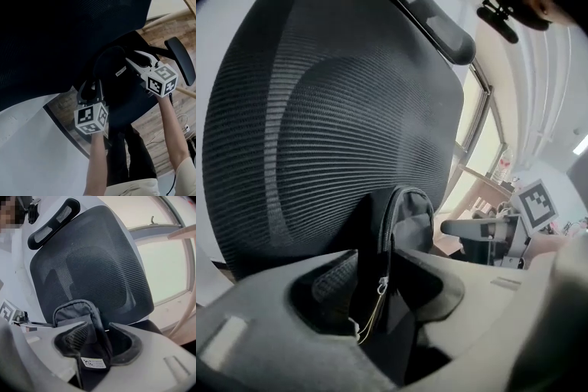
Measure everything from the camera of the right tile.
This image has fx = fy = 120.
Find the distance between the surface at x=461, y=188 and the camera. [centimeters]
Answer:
approx. 145.7 centimeters
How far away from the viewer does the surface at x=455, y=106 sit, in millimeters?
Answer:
approx. 266 millimeters
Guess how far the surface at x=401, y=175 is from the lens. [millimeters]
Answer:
approx. 168 millimeters
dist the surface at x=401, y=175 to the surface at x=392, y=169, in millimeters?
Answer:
approx. 23 millimeters
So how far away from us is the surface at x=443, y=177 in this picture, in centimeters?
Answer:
approx. 30.3 centimeters
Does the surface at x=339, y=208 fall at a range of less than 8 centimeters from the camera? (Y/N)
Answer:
N
